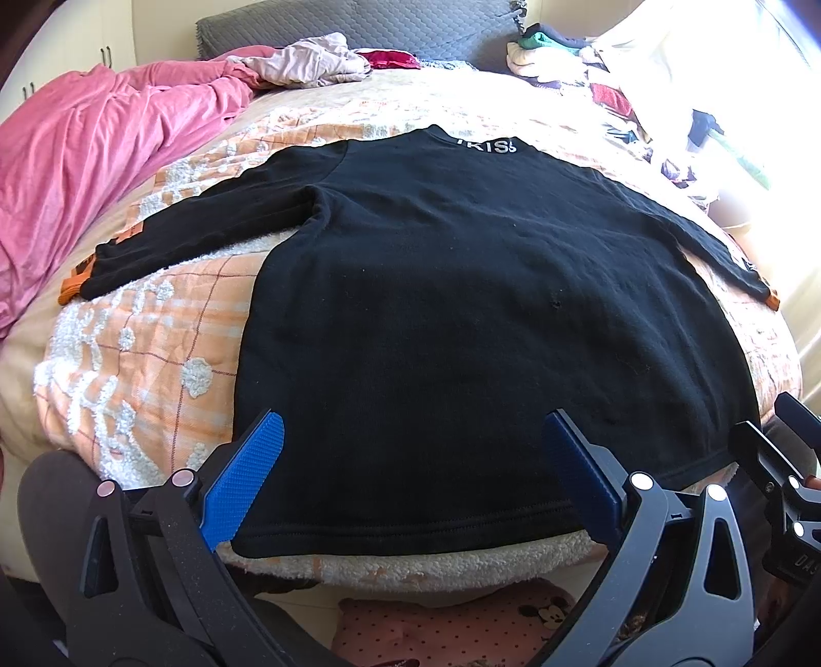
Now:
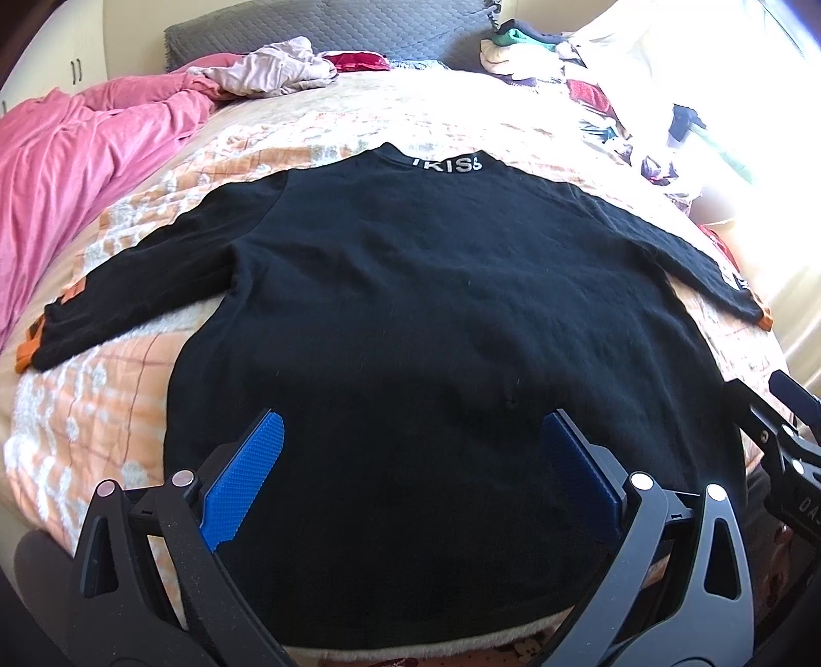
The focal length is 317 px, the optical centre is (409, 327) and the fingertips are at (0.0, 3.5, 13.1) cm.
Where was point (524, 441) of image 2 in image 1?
[568, 340]
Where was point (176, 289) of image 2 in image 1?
[247, 222]
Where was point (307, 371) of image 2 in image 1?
[388, 270]
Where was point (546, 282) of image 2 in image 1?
[576, 234]
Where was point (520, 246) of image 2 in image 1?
[552, 209]
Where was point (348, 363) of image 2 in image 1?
[423, 266]
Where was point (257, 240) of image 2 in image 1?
[329, 186]
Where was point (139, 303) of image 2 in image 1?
[209, 233]
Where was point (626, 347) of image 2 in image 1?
[645, 288]
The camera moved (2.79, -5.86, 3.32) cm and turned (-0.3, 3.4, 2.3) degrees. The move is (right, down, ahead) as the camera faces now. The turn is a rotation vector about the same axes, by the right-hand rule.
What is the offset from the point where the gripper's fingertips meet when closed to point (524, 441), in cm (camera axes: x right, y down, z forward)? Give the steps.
Same point in image 1: (568, 340)
Lens distortion: too large to triangulate
Estimated depth: about 15.3 cm
Right of the camera: about 6.1 cm
Down from the camera: about 6.1 cm
From the fingertips = (right, down, depth) - fingertips = (6.1, 6.1, 15.3) - (0.0, 3.5, 13.1) = (6.1, 2.6, 2.2) cm
Would the fingertips close on that exact spot? no
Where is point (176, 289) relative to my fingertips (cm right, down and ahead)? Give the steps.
Same point in image 1: (247, 222)
Lens distortion: too large to triangulate
Estimated depth: about 20.3 cm
Right of the camera: about -18.8 cm
Down from the camera: about -3.1 cm
From the fingertips = (right, down, depth) - fingertips = (-18.8, -3.1, 20.3) - (0.0, 3.5, 13.1) = (-18.8, -6.6, 7.2) cm
Would the fingertips close on that exact spot? no
